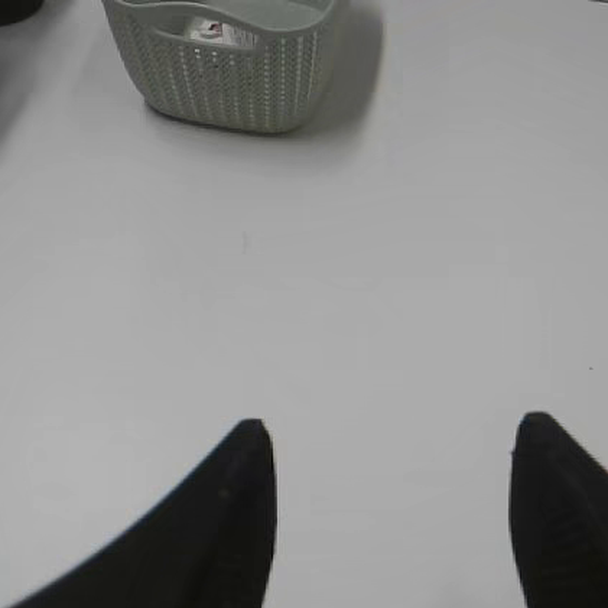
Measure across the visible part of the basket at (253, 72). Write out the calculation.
Actual size ≈ 13.2 cm
Edge pixels: (126, 66), (331, 66)
Size in the image = 331 - 126 = 205 px
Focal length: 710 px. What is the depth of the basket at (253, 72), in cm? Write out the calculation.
Depth = focal length · actual size / size in the image = 710 · 13.2 / 205 = 45.7 cm
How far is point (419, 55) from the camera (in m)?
0.579
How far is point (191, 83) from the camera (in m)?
0.460
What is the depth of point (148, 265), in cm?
41.8
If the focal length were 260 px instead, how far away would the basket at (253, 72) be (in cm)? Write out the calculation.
Depth = focal length · actual size / size in the image = 260 · 13.2 / 205 = 16.7 cm
